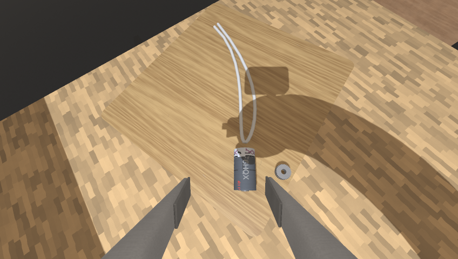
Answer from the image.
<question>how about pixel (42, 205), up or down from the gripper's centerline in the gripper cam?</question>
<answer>down</answer>
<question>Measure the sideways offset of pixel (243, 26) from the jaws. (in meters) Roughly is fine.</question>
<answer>right: 0.04 meters</answer>
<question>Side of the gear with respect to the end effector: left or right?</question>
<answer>right</answer>
